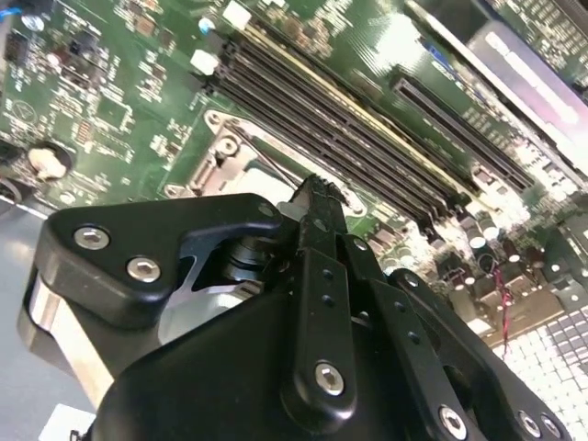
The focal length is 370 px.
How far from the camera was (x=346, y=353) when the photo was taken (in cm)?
7.0

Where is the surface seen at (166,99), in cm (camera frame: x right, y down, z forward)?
(-6.2, -5.9, 17.8)

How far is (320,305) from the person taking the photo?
7.9cm

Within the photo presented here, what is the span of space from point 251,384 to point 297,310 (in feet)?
0.063

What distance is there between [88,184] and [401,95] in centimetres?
18.2

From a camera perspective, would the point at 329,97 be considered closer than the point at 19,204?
Yes

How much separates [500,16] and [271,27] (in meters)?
0.094

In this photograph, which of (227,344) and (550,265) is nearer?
(227,344)

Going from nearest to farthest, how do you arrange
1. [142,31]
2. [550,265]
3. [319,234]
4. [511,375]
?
[511,375] < [319,234] < [142,31] < [550,265]

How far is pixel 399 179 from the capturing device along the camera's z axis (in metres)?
0.191

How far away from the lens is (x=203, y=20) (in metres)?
0.148

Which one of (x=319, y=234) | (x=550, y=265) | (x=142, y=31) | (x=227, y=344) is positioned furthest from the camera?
(x=550, y=265)

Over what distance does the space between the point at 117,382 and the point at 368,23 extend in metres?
0.153

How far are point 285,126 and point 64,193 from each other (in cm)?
14.6

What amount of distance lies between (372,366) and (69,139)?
0.198m

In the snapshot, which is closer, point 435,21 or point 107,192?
point 435,21

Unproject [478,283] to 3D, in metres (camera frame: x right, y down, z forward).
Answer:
(0.120, 0.042, 0.234)

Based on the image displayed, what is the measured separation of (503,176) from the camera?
0.177 meters

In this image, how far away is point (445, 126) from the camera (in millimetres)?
164

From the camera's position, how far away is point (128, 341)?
0.221ft

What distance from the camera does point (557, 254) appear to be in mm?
208

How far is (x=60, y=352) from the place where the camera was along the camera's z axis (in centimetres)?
7.6

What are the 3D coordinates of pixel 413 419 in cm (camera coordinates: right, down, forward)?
(2.2, 3.6, 6.4)
